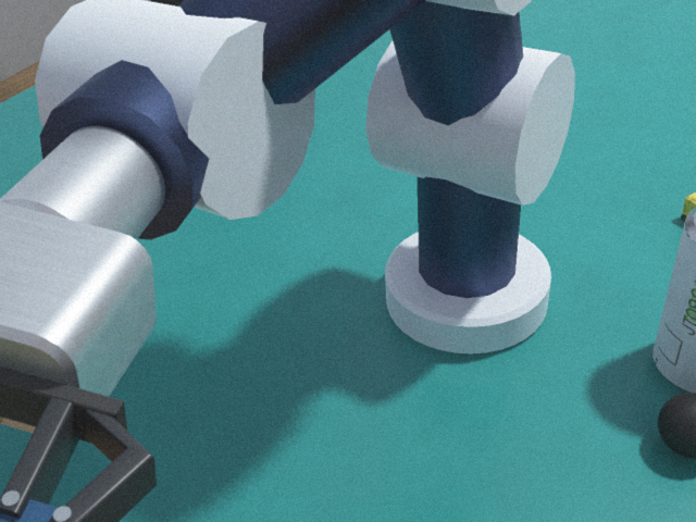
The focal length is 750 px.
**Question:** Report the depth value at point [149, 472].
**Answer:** 22.0 centimeters from the camera.

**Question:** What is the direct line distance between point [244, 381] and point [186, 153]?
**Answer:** Approximately 26.0 centimeters.

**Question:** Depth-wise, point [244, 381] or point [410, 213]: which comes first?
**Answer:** Going with point [244, 381].

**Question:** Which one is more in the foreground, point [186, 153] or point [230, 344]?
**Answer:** Point [186, 153] is in front.

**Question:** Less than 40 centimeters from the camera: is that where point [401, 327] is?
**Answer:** No

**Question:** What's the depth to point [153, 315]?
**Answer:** Depth: 28.5 centimeters.

